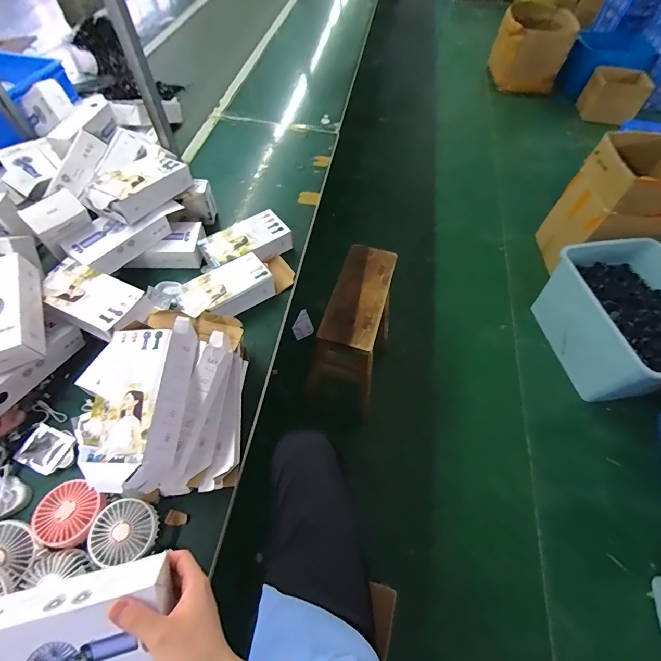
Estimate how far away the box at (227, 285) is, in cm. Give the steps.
Edge pixels: (181, 311), (269, 270)
Physical span ~ 21.2 cm
Apparent span = sqrt((269 - 181)**2 + (311 - 270)**2) = 97 px
Focal length ~ 350 px
Depth = focal length * physical span / apparent span = 350 * 21.2 / 97 = 76.5 cm
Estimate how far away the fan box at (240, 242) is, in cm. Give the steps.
Edge pixels: (205, 262), (288, 226)
Physical span ~ 21.4 cm
Apparent span = sqrt((288 - 205)**2 + (262 - 226)**2) = 90 px
Depth = focal length * physical span / apparent span = 350 * 21.4 / 90 = 83.2 cm
